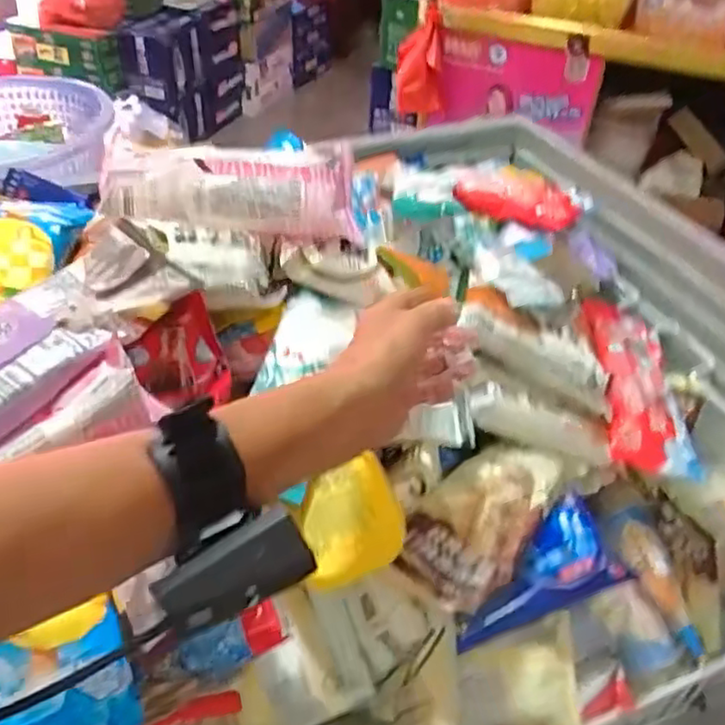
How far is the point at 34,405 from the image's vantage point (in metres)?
0.389

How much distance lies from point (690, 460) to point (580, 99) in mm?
1470

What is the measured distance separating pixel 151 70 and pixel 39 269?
1.991 meters

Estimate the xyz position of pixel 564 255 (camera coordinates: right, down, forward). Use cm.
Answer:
(20.4, -10.8, 69.6)

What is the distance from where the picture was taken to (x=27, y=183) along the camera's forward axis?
0.530 meters

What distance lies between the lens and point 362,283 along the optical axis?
53.0 centimetres

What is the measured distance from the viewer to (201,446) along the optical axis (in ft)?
1.037

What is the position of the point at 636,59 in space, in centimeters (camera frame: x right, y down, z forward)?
(68.4, -75.5, 171.5)

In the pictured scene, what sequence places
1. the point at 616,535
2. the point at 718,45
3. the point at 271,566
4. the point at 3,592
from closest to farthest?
the point at 3,592
the point at 271,566
the point at 616,535
the point at 718,45

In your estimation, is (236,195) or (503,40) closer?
(236,195)

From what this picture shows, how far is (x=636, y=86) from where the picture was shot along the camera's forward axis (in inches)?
70.50

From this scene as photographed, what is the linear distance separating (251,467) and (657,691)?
1.195 feet

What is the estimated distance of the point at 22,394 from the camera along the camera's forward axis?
1.254 feet

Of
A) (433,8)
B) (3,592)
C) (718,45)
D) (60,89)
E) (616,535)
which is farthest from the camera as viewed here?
(433,8)

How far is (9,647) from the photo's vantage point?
34.1cm

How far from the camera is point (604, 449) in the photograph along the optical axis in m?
0.551

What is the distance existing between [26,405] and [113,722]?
0.174m

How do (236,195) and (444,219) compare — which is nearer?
(236,195)

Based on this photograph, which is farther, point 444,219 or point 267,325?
point 444,219

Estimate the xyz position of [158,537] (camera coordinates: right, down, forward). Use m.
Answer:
(-0.091, 0.078, 0.307)

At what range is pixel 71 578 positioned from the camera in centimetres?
28.7

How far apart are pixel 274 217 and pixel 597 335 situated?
31.2 cm

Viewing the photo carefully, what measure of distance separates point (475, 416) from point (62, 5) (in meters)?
2.397
